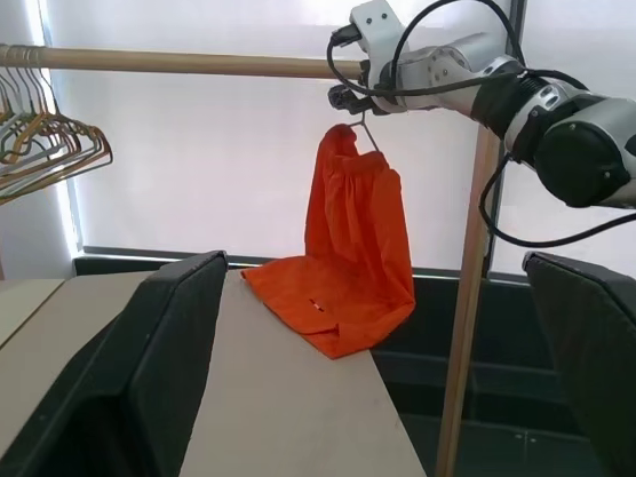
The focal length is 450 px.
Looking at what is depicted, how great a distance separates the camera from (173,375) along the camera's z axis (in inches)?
2.90

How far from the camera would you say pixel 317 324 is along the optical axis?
1.749ft

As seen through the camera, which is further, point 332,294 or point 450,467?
point 450,467

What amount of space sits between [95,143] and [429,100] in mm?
567

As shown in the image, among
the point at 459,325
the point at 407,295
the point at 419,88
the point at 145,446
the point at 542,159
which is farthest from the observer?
the point at 459,325

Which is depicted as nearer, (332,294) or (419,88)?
(419,88)

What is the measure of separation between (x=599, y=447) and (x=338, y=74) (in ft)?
1.764

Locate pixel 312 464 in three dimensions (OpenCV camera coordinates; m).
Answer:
(-0.004, 0.171, 0.336)

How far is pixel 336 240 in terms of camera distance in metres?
0.627

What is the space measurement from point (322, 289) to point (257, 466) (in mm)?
299

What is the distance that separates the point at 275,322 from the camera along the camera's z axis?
0.548m

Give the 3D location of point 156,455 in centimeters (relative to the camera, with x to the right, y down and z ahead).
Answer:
(-2.4, 3.3, 6.8)

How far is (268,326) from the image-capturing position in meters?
0.536

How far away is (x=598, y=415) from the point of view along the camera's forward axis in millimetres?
78

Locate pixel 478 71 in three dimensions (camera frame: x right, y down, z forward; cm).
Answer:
(13.6, -14.2, 37.7)

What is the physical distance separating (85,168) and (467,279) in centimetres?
63.7

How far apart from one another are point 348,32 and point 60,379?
47.3 centimetres

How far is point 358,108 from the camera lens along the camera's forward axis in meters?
0.562

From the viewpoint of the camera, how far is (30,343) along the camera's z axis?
19.35 inches

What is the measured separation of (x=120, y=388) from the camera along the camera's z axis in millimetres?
62

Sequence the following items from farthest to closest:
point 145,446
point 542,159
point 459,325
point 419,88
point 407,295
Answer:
point 459,325 → point 407,295 → point 419,88 → point 542,159 → point 145,446

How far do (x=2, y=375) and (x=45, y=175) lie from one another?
30.3cm

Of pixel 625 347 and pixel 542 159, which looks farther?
pixel 542 159
